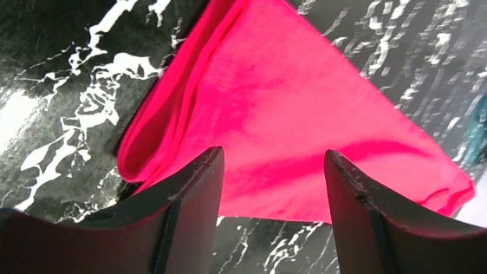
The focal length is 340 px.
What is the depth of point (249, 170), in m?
0.27
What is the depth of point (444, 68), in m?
0.45
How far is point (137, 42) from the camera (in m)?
0.18
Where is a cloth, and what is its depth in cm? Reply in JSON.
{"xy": [255, 86], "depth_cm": 23.1}
